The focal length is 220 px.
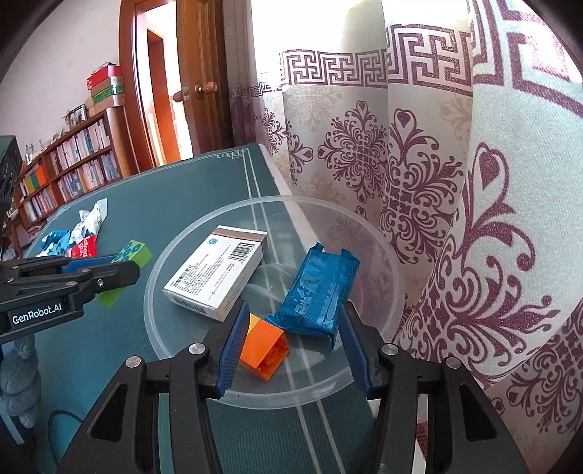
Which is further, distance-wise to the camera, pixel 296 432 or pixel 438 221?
pixel 438 221

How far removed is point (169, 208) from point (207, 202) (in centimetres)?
7.4

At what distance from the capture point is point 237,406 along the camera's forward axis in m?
0.102

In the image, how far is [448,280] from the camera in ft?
0.246

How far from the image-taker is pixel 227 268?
0.191 meters

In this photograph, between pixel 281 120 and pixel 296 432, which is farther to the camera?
pixel 281 120

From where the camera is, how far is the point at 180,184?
41.7cm

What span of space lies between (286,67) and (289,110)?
6.0 centimetres

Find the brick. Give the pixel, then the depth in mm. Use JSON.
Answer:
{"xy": [266, 346], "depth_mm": 131}

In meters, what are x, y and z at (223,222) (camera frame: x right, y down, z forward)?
(-0.080, -0.029, 0.254)

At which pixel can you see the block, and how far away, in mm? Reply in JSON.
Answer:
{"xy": [133, 251], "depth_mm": 149}

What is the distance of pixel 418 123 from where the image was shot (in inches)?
4.83

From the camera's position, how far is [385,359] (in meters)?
0.070

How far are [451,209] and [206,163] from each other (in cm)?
52.5

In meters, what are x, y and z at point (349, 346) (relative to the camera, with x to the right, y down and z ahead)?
(0.025, 0.044, 0.090)

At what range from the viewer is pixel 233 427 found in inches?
4.49

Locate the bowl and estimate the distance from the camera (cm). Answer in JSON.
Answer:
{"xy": [149, 302], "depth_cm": 15.8}

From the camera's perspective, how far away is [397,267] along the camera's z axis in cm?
17.4

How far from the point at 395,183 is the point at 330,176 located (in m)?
0.161

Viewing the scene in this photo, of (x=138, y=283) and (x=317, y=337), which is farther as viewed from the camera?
(x=138, y=283)
